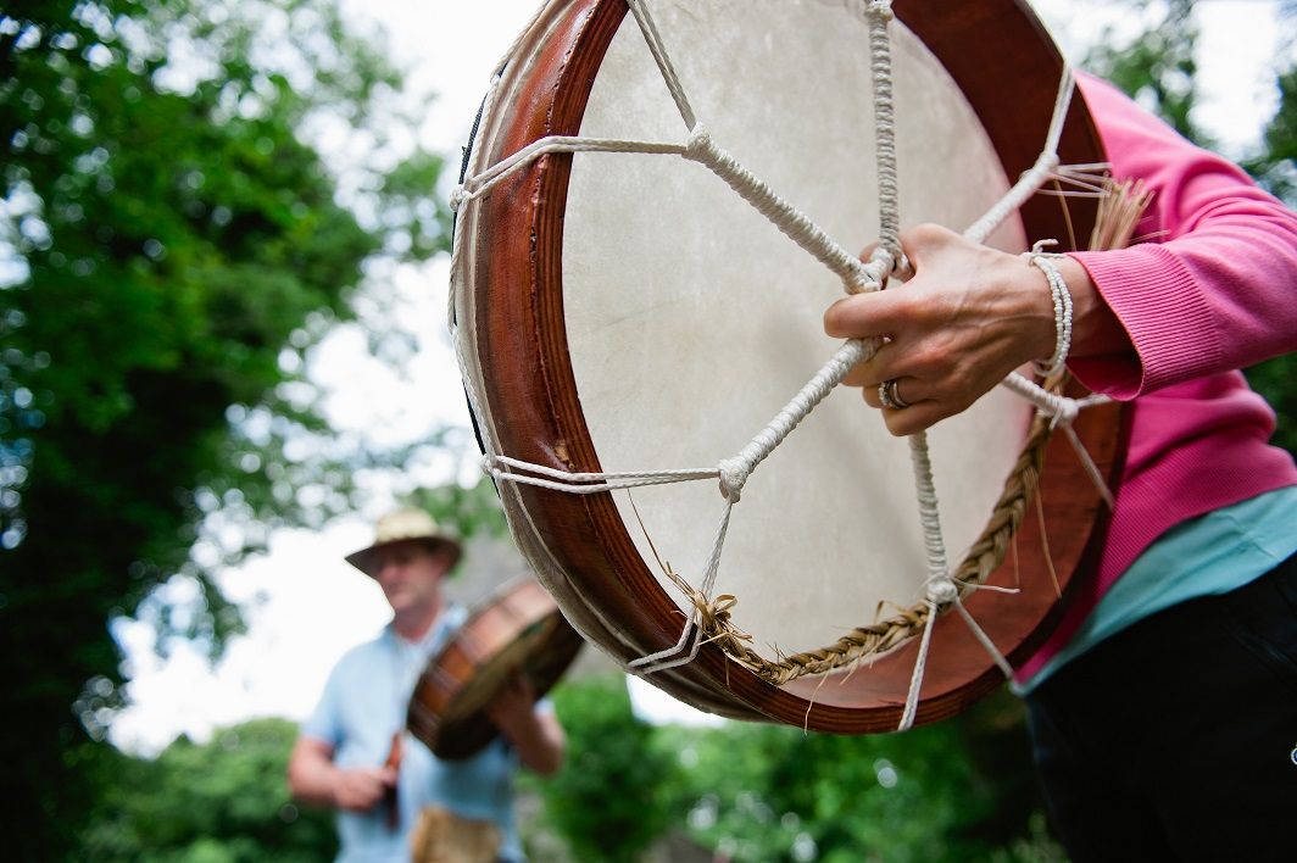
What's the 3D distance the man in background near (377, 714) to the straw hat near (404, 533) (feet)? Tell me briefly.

Around 1.9 ft.

